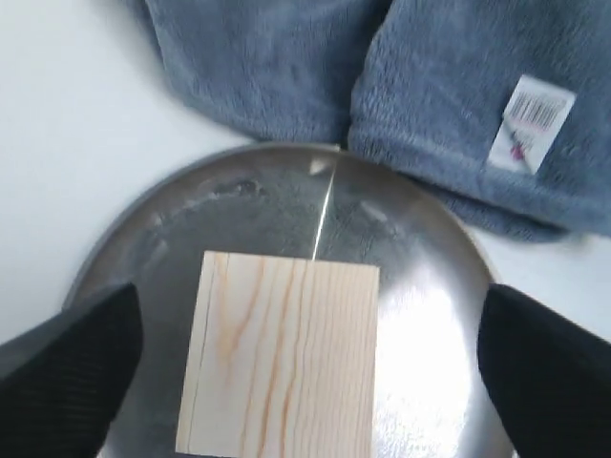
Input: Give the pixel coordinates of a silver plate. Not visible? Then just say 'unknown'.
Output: (229, 205)
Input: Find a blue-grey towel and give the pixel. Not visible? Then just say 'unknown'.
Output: (430, 114)
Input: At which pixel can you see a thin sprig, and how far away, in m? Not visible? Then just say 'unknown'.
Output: unknown
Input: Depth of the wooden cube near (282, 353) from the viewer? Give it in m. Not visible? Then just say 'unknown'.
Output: I'd estimate 0.194 m.
